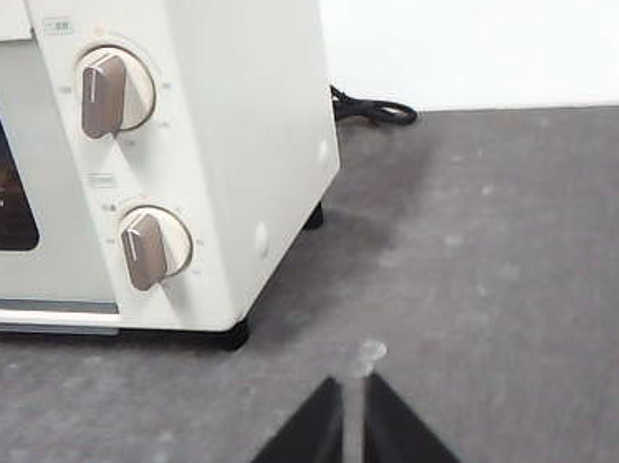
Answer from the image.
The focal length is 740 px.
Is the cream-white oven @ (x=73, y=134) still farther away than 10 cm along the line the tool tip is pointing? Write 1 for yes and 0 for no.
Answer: 1
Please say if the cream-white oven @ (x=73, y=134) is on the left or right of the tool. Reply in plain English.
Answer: With respect to the fingers, the cream-white oven @ (x=73, y=134) is located on the left.
